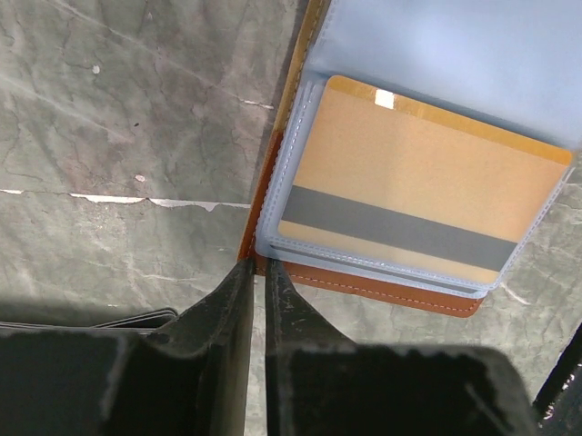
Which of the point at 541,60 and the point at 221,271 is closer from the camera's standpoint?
the point at 541,60

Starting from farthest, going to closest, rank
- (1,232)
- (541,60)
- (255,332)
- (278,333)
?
(255,332)
(1,232)
(541,60)
(278,333)

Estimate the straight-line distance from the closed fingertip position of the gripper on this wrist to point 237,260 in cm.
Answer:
1.0

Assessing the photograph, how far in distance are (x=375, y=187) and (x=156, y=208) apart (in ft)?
0.25

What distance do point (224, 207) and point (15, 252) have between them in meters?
0.08

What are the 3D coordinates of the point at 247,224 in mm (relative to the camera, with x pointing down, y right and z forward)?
(2, -16, 144)

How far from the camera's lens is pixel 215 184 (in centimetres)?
13.7

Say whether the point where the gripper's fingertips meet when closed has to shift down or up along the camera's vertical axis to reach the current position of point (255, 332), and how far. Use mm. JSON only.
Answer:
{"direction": "down", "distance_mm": 31}

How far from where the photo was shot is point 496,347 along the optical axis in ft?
0.61

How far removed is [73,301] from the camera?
155 mm

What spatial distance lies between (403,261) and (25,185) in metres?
0.14

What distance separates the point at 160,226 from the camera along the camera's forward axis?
14.3 centimetres

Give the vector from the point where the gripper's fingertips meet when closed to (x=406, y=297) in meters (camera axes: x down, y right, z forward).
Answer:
(0.013, 0.058, 0.010)

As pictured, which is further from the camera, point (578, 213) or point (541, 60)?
point (578, 213)

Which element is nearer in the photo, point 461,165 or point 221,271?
point 461,165

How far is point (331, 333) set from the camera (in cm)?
8.0

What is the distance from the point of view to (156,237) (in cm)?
14.5

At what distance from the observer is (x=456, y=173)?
12.9 cm

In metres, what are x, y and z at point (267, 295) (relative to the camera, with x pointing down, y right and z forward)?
(0.021, -0.006, 0.106)

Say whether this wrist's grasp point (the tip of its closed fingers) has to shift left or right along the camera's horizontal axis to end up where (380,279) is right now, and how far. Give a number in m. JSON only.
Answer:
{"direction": "right", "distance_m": 0.045}

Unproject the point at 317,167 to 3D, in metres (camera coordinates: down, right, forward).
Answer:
(-0.016, 0.008, 0.126)

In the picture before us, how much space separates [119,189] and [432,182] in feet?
0.35

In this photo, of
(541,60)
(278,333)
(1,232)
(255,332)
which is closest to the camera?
(278,333)

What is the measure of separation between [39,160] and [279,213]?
8.2 cm

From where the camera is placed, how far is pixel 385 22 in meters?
0.11

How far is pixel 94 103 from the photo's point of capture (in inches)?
4.75
